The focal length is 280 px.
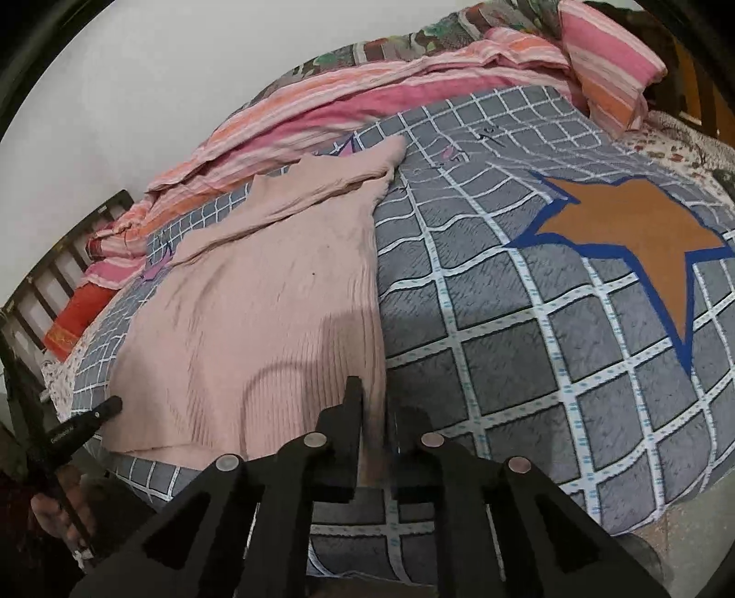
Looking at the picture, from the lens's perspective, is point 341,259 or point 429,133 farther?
point 429,133

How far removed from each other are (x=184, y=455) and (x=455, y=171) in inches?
12.89

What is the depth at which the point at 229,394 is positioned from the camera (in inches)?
5.76

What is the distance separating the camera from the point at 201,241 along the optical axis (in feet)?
1.180

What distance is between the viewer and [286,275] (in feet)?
0.640

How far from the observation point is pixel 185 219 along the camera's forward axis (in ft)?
1.765

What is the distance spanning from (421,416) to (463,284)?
7.0 centimetres

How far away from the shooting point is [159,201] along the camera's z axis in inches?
23.34

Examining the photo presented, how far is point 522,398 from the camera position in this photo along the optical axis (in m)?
0.101

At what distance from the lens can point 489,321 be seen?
12.0 cm

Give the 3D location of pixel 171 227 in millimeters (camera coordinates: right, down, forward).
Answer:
(-505, -216, 554)

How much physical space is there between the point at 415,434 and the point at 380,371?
0.039 meters

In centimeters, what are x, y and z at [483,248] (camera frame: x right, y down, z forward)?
(5.7, -3.4, 13.9)

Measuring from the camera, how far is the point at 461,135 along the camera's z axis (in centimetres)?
33.7

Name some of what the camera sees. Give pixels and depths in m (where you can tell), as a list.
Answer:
- cover (506,345): 0.113 m
- garment (257,294): 0.193 m
- orange star (643,230)
- red pillow (78,317)

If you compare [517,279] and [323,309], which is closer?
[517,279]

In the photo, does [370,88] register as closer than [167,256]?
Yes

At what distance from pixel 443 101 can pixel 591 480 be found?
0.509 m
